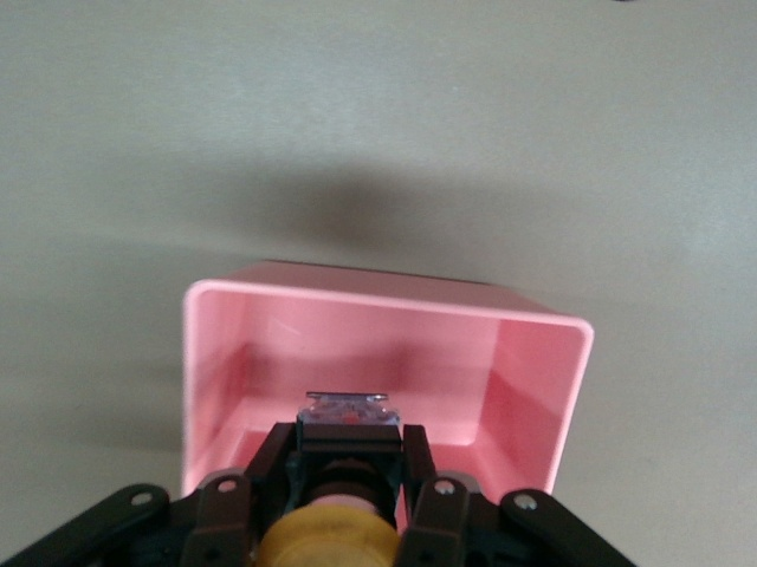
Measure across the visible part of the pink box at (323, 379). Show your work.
Physical size ≈ 14.5 cm
Edge pixels: (185, 376), (579, 385)
Apparent size = √((579 − 185)² + (385 − 376)²) = 394 px
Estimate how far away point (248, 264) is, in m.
0.225
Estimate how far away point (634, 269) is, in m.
0.243
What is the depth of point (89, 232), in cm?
21.4
